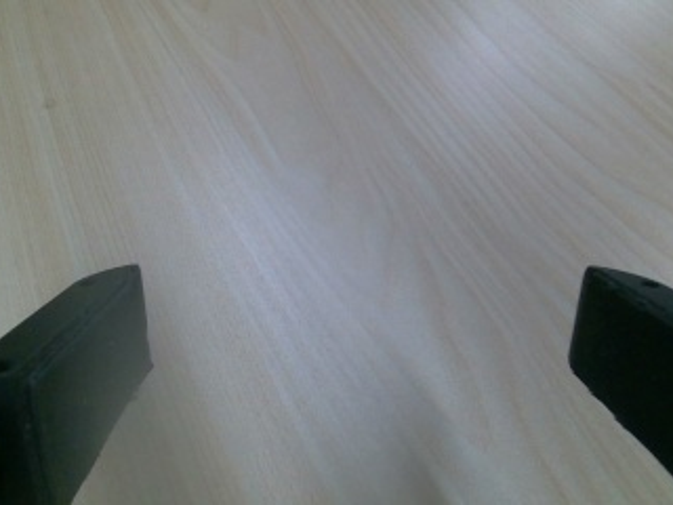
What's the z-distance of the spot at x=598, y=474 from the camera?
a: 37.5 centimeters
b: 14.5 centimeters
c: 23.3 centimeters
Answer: b
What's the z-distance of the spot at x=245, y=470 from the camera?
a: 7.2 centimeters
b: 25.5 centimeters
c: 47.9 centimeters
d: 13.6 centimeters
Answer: d
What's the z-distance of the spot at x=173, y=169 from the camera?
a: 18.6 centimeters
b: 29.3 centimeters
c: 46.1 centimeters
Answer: a
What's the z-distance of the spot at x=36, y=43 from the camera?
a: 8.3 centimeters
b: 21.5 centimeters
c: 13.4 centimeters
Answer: b
